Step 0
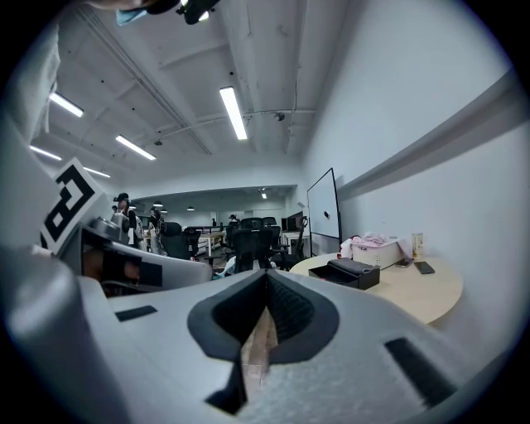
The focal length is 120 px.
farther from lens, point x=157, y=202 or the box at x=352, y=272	point x=157, y=202
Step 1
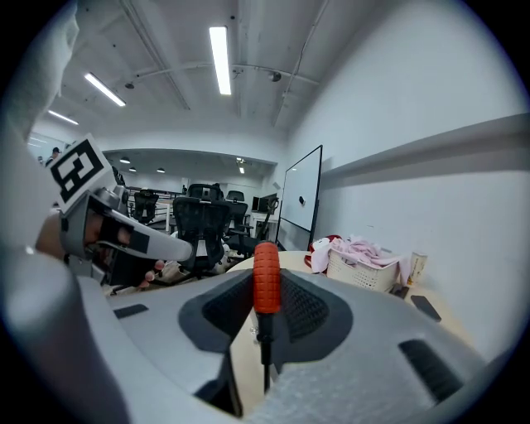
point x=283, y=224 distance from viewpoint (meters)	2.9
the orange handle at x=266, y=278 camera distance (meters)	0.1
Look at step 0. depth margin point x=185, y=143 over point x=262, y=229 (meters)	1.7
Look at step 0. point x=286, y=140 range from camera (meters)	3.1
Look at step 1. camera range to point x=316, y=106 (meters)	1.5
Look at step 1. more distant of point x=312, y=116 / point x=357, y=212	point x=312, y=116
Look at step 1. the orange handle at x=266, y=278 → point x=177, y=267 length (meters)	2.0
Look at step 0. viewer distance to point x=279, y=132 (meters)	2.8
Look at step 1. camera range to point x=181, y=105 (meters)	2.5
